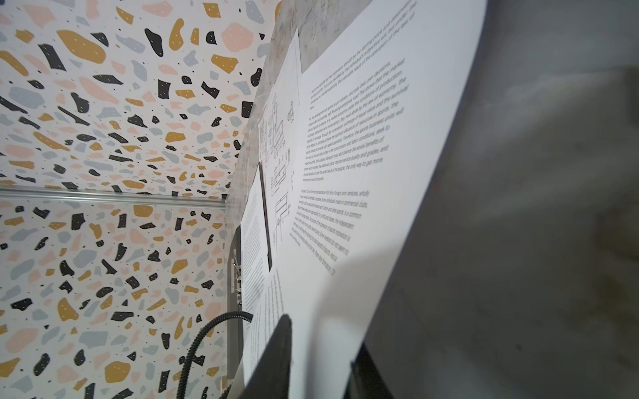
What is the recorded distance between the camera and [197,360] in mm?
772

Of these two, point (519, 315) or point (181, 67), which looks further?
point (181, 67)

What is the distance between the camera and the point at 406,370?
0.112 m

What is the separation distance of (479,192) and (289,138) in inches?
9.14

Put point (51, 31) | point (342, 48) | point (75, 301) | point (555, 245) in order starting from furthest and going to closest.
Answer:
point (75, 301) > point (51, 31) > point (342, 48) > point (555, 245)

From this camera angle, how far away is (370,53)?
0.488ft

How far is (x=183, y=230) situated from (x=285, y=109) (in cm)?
82.0

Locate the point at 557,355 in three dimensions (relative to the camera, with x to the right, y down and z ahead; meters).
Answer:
(0.073, 0.045, 0.067)

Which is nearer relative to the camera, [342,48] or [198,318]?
[342,48]

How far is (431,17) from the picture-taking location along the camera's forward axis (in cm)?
10.7

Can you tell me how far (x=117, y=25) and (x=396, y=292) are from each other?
23.80 inches

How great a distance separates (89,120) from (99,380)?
70.7cm

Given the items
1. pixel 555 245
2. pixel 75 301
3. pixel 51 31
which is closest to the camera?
pixel 555 245

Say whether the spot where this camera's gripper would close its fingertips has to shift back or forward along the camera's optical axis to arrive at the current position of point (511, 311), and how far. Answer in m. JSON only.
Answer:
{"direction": "back", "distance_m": 0.017}

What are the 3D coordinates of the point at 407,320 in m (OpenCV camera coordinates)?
(0.047, 0.059, 0.113)

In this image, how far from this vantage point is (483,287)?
0.279 feet

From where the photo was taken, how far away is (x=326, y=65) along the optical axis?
0.690ft

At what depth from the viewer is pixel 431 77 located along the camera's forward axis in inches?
4.09

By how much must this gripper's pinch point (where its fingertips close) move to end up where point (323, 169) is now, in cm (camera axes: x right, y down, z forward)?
(0.9, -7.3, 9.9)

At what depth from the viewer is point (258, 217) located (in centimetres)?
39.4

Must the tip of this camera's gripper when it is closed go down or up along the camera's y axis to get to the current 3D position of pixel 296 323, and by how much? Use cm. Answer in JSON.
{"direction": "down", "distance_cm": 6.6}

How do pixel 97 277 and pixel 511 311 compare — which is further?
pixel 97 277

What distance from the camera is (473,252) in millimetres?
89

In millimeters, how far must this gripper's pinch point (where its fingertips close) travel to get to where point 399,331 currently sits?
54

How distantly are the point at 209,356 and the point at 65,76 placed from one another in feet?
2.777

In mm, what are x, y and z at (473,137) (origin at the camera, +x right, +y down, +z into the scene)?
(64, -23, 91)

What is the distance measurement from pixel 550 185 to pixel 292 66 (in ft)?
0.974
